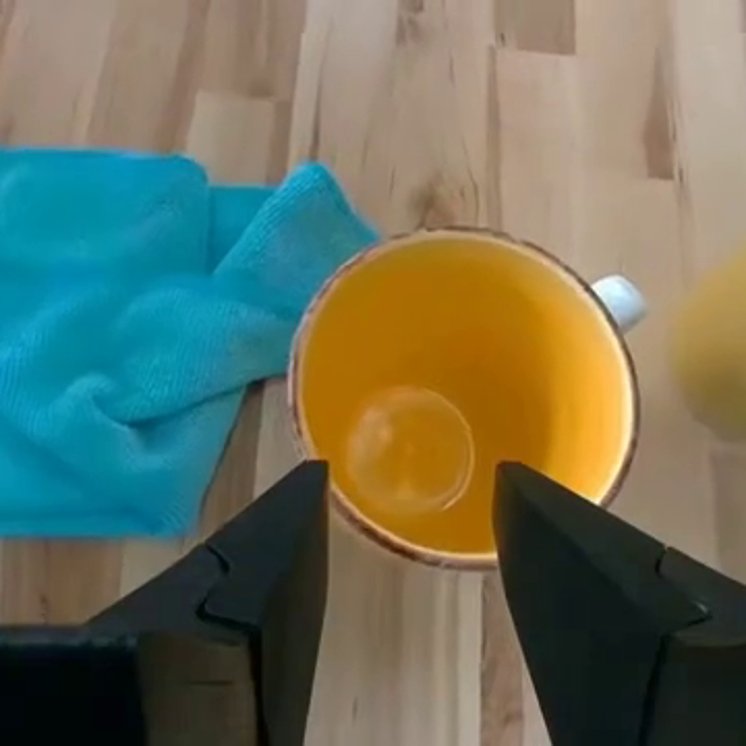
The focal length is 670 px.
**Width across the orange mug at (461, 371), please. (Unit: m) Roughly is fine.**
0.09

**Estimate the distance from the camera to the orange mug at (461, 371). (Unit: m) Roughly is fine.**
0.21

